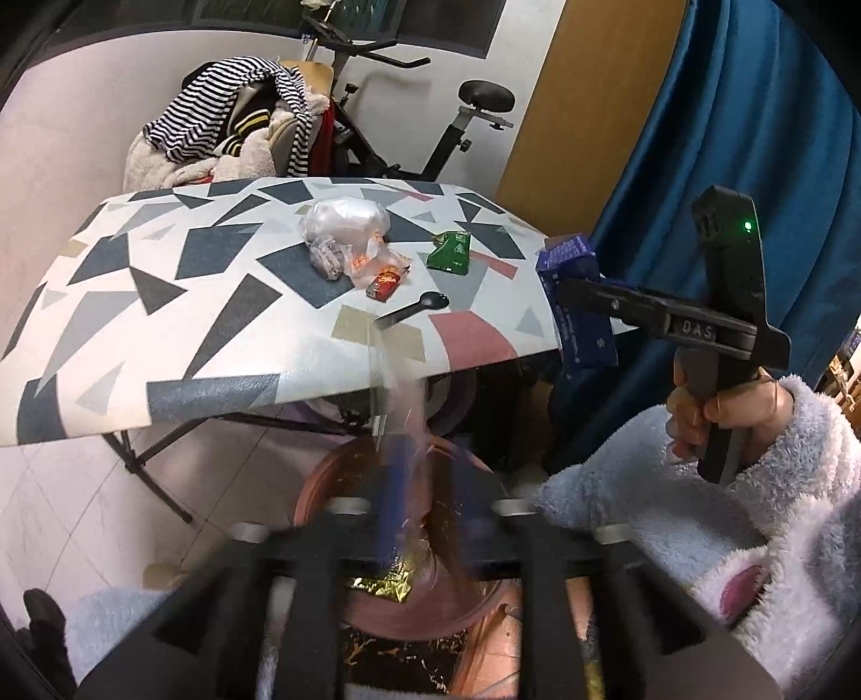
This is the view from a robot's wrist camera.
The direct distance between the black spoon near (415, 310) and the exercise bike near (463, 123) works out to 101.8 cm.
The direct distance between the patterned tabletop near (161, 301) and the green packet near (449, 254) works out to 35.4 cm.
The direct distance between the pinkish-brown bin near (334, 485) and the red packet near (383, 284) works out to 25.4 cm.
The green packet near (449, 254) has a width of 4.8 cm.
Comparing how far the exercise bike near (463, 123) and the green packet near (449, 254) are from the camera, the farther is the exercise bike.
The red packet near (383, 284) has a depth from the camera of 35.2 cm.
